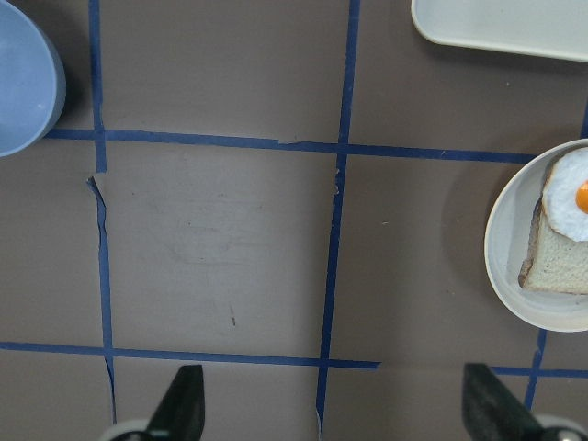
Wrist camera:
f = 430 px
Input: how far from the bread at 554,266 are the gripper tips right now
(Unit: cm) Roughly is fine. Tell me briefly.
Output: Looks like 37 cm.
